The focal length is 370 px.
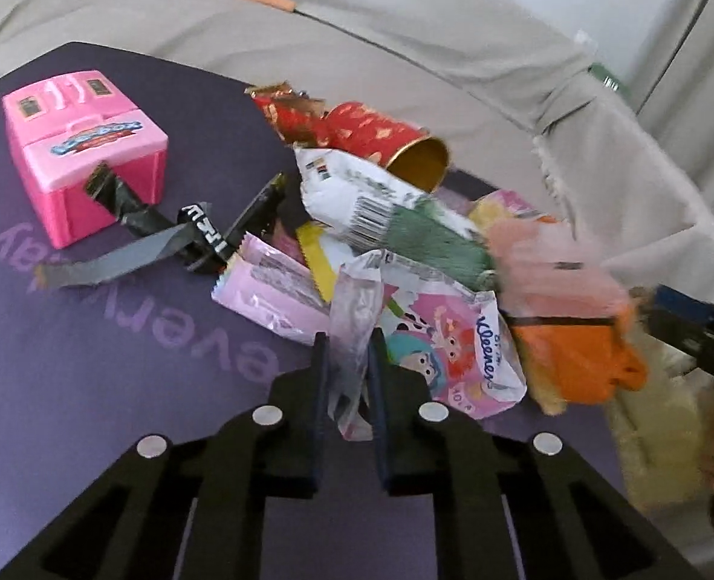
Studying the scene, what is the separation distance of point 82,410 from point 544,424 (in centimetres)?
24.6

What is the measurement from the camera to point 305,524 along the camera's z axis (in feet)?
0.406

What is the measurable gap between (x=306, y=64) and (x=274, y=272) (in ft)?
1.464

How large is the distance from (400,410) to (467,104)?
72.3 cm

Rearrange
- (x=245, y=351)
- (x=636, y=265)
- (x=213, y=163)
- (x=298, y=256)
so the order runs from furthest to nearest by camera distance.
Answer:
(x=636, y=265)
(x=213, y=163)
(x=298, y=256)
(x=245, y=351)

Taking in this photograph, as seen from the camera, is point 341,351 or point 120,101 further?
point 120,101

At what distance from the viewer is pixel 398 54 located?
0.716m

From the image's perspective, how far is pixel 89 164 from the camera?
0.126 meters

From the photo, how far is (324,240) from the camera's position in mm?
177

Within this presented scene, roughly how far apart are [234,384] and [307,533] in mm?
69

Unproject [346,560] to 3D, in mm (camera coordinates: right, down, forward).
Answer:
(-3, 109, 119)

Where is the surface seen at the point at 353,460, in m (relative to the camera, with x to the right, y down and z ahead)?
(-0.001, 0.074, 0.149)

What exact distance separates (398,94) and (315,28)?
26.8cm

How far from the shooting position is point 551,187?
1.929 feet

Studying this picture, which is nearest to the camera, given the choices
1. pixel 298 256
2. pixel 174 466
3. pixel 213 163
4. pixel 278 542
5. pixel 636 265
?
pixel 174 466

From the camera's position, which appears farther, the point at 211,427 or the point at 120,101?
the point at 120,101

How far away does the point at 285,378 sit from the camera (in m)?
0.095

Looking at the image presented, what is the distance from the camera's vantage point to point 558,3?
729 mm

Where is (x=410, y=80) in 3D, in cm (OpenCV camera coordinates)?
(10.2, -38.1, 59.9)

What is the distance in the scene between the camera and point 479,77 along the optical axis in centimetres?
74.7

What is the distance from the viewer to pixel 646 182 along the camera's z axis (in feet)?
1.372

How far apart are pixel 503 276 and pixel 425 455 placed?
0.453 ft

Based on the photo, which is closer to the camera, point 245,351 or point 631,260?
point 245,351
